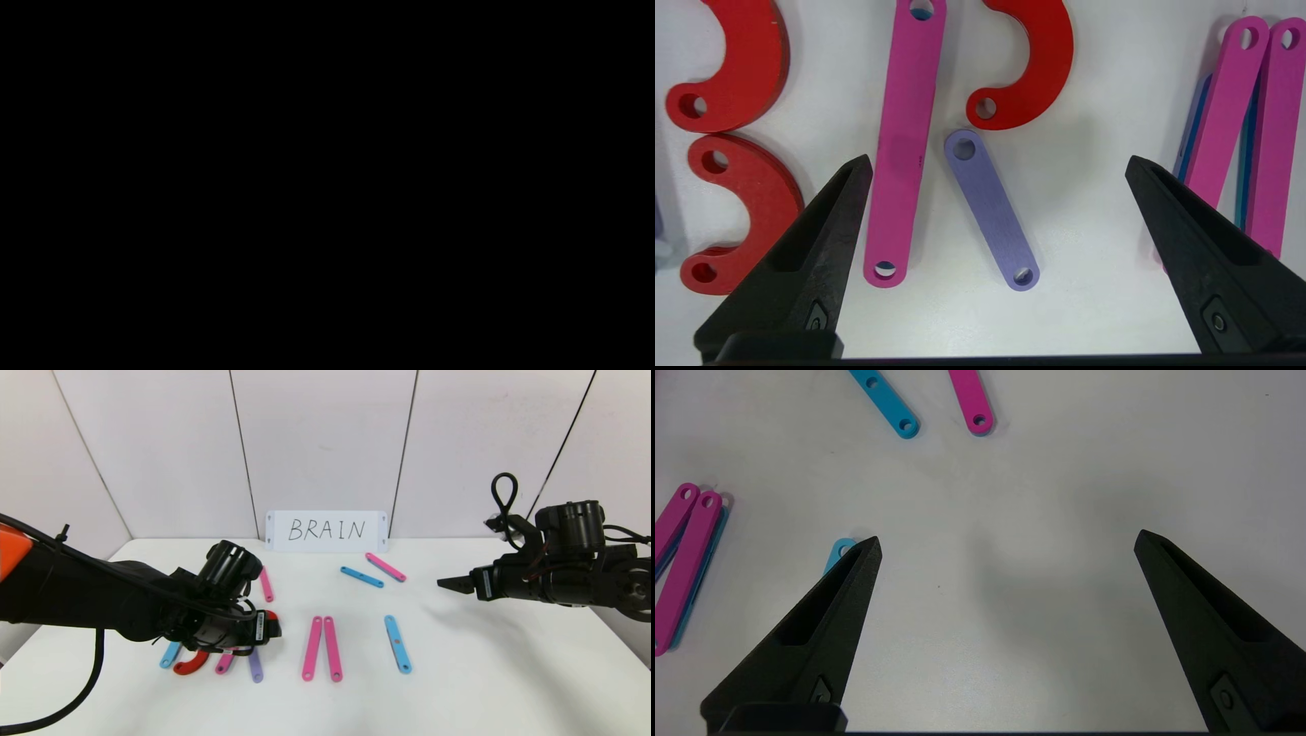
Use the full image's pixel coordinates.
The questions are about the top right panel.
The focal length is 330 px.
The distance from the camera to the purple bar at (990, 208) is 15.4 centimeters.
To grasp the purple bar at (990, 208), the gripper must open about 1.8 centimeters.
